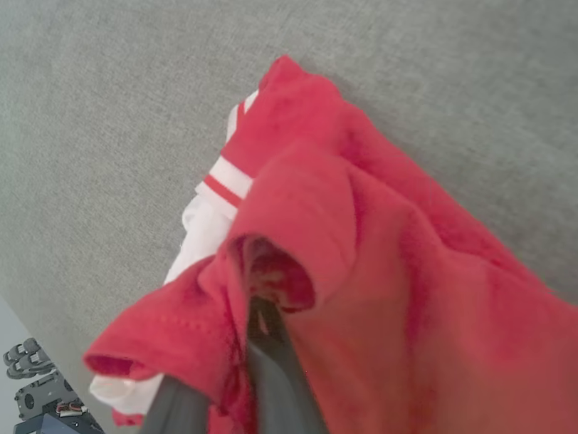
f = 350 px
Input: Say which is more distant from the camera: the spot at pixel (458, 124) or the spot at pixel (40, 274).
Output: the spot at pixel (40, 274)
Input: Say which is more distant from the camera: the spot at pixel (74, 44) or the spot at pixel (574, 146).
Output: the spot at pixel (74, 44)
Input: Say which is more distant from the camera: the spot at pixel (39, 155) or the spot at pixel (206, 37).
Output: the spot at pixel (39, 155)
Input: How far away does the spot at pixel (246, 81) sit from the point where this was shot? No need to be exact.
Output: approximately 17 centimetres
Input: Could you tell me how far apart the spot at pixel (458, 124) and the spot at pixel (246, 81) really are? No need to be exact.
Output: approximately 9 centimetres
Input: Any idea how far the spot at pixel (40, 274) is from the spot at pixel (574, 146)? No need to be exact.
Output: approximately 28 centimetres
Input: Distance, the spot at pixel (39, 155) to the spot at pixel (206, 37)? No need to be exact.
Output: approximately 14 centimetres
